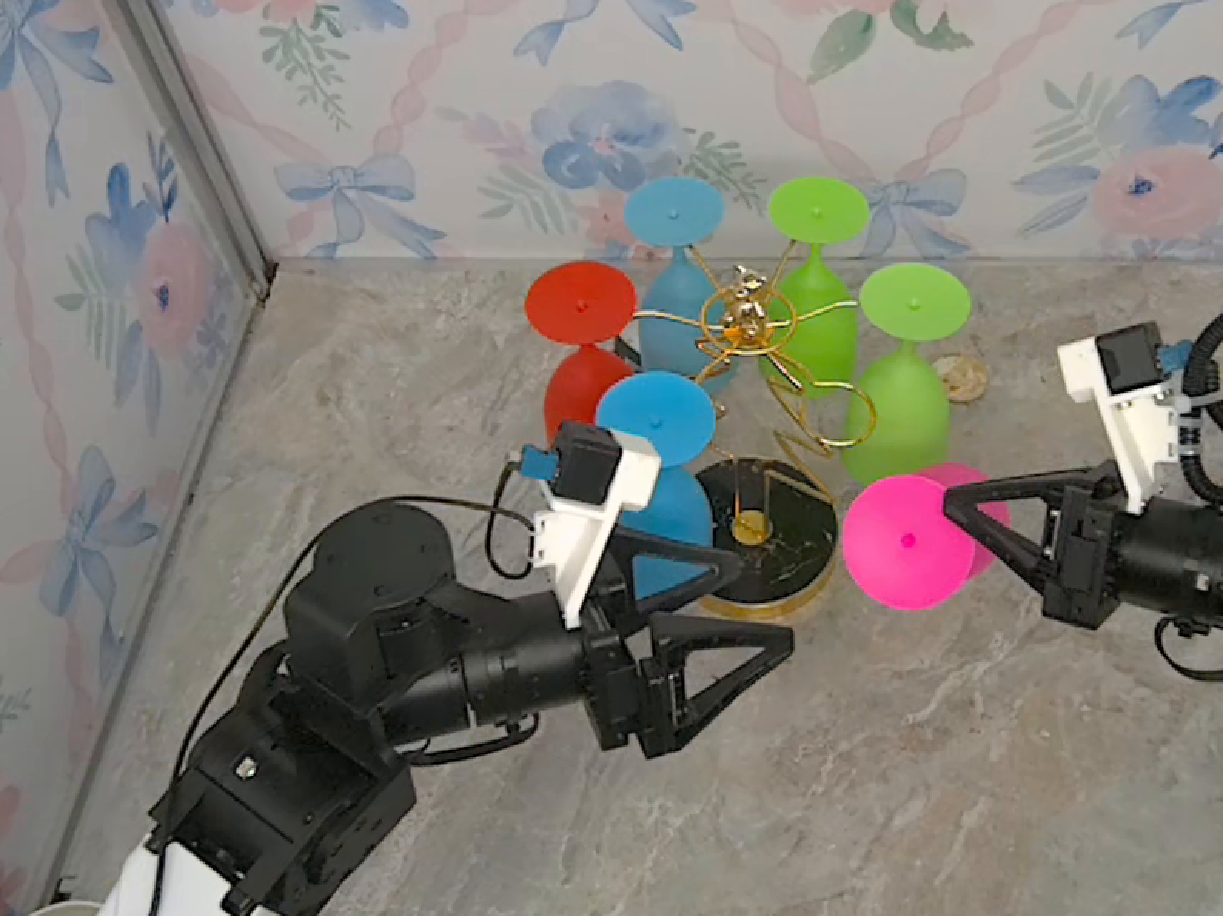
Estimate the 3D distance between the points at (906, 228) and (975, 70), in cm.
20.8
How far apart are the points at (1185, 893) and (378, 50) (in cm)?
97.7
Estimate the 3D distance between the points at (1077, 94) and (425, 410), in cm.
70.1
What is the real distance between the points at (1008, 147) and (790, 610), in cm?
52.2
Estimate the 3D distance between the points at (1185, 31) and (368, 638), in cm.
92.2
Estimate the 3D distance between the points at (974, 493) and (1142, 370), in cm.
11.3
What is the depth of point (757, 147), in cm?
115.8
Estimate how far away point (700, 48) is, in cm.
107.1
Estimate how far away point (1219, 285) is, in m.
1.228
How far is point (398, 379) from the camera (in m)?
1.142
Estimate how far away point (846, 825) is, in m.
0.871
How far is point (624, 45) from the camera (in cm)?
106.3
